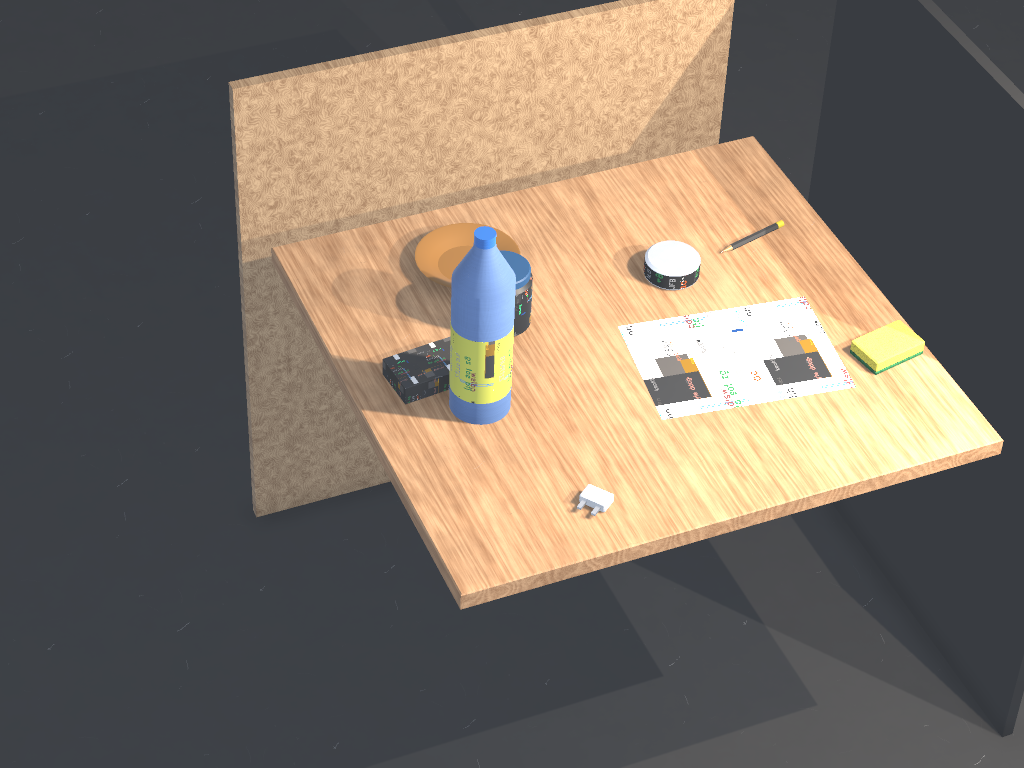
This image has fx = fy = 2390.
Query: More than 2.1 m between the camera and the can located at (x=672, y=265)? Return a boolean.
Result: true
Query: Which is the more distant of the point at (x=320, y=445) and the point at (x=472, y=358)?
Result: point at (x=320, y=445)
Query: Tell me how far into the scene the point at (x=760, y=395) sits, measured from the camera. Measure in metres. Leave out the unit.
Result: 3.45
